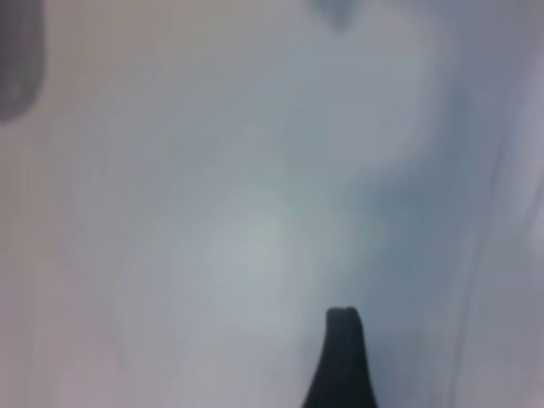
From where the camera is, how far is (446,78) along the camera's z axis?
0.28 metres

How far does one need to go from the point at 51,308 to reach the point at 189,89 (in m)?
0.19

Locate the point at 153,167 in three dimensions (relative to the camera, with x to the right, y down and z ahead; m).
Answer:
(-0.084, -0.019, 0.302)

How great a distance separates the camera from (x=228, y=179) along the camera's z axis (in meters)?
0.30

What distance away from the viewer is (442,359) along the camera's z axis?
0.32m

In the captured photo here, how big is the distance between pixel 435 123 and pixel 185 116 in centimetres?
16.7

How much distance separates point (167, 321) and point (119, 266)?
0.05 meters

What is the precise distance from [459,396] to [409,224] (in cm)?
13.5

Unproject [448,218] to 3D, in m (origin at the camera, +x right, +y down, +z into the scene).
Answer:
(0.118, 0.017, 0.299)

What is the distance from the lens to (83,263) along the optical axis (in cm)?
31.7

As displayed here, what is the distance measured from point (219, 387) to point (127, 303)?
9.3cm

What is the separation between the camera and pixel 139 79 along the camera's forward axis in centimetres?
29.2

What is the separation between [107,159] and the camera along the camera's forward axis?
0.30 metres

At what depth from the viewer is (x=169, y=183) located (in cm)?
30.3

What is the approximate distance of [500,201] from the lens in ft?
0.97

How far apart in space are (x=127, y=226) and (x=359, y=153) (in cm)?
17.0

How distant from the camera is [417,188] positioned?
0.972 feet

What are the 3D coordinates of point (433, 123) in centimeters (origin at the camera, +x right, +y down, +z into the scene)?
(10.5, -4.7, 28.9)
